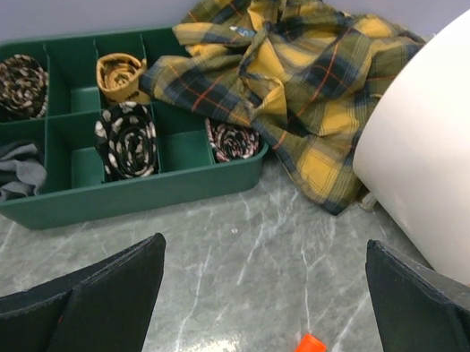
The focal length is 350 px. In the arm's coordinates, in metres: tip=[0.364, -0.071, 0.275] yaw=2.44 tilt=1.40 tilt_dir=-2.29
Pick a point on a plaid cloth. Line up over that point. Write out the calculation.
Plaid cloth: pixel (284, 65)
Spot straight below the gripper: (254, 340)
Offset right in the image ≈ 0.020 m
Offset up in the image ≈ 0.284 m
Image right, in the arm's axes = (cos(yaw), sin(yaw)) = (cos(2.44), sin(2.44)) = (-0.764, 0.645)
Image up, in the arm's axes = (-sin(yaw), cos(yaw)) = (-0.645, -0.764)
Move = offset right × image right + offset up × image up = 0.020 × (-0.764, 0.645) + 0.284 × (-0.645, -0.764) = (-0.198, -0.204) m
Goal = tip + move = (0.364, -0.071) + (-0.198, -0.204) = (0.166, -0.275) m
Length of the move = √((-0.198)² + (-0.204)²) = 0.284 m
Already lined up (within 0.02 m)? 0.284 ≥ 0.02, so no
